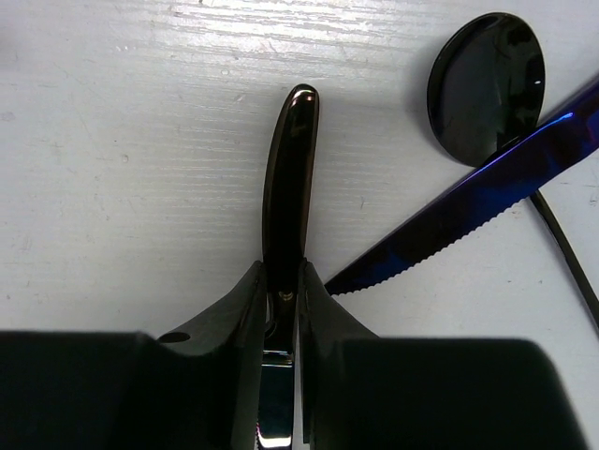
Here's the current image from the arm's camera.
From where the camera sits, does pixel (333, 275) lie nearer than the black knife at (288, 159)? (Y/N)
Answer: N
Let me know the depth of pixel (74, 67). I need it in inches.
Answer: 4.8 in or so.
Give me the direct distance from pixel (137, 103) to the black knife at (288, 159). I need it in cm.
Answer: roughly 5.6 cm
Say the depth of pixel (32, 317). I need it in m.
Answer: It's roughly 0.157 m from the lens.
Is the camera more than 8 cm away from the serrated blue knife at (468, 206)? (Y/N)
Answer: Y
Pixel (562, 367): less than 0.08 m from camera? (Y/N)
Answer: N
